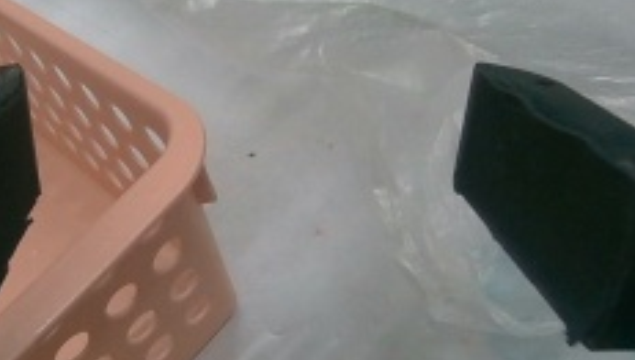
### What distance is point (x=103, y=243) from the camera at?
About 4.3 inches.

### Camera-to-point (x=496, y=166) range?
Maybe 4.2 inches.

### Which has the lower depth value, point (x=364, y=185) or point (x=229, y=64)?
The closer one is point (x=364, y=185).

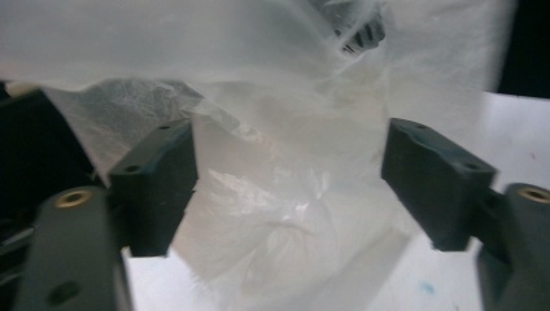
### What distance is point (x=241, y=257) from the camera at?
About 10.4 inches.

### Camera-to-point (x=182, y=294) range?
Maybe 10.2 inches.

### Which has the lower depth value, point (x=30, y=214) or point (x=536, y=141)?
The closer one is point (x=536, y=141).

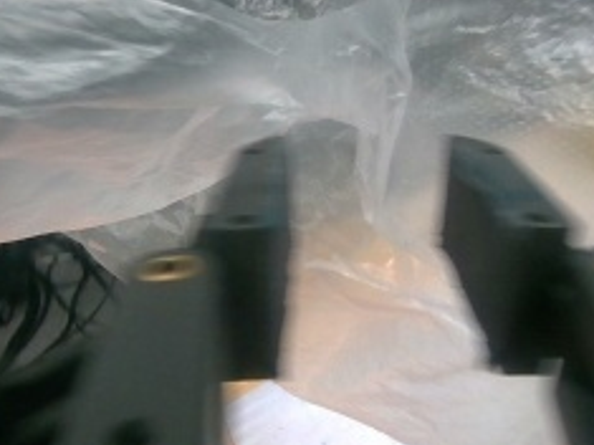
### What distance is point (x=357, y=433) from the camera at?
About 10.8 inches.

### Camera-to-point (x=473, y=410) range?
Maybe 10.3 inches.

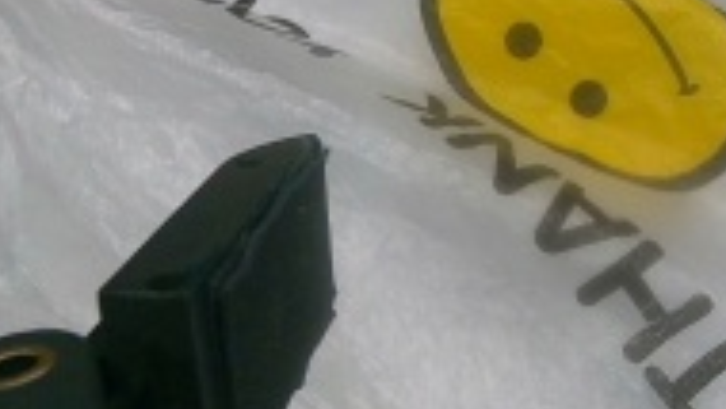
### What distance is point (x=674, y=277) from the camera at?
About 9.5 inches.

### Camera-to-point (x=66, y=135) range?
Maybe 10.4 inches.

